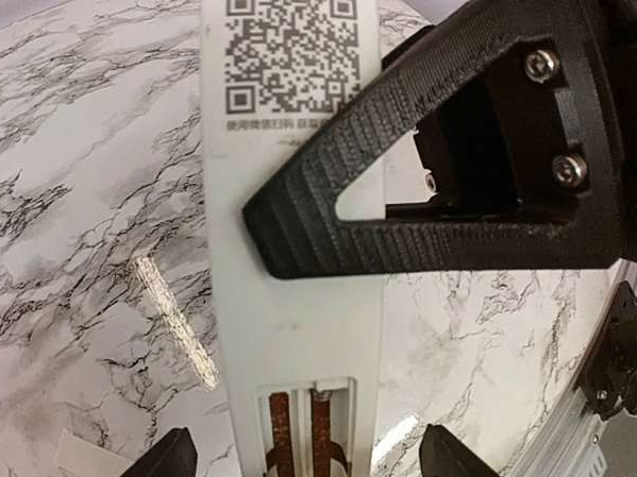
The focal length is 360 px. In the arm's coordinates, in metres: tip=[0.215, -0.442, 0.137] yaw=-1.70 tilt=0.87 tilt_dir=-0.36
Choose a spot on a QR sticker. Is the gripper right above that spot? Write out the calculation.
QR sticker: at (292, 55)
Where the gripper would land: (307, 448)
Error right in the picture ≈ -0.020 m
Error up in the picture ≈ 0.069 m
Picture right, in the arm's axes = (cos(yaw), sin(yaw)) = (cos(-1.70), sin(-1.70)) = (-0.129, -0.992)
Picture up, in the arm's axes = (-sin(yaw), cos(yaw)) = (0.992, -0.129)
Move = error right × picture right + error up × picture up = -0.020 × (-0.129, -0.992) + 0.069 × (0.992, -0.129) = (0.071, 0.011) m
Goal = tip + move = (0.215, -0.442) + (0.071, 0.011) = (0.286, -0.431) m
Distance to move = √(0.071² + 0.011²) = 0.072 m
Lined up (within 0.02 m)? 0.072 ≥ 0.02, so no
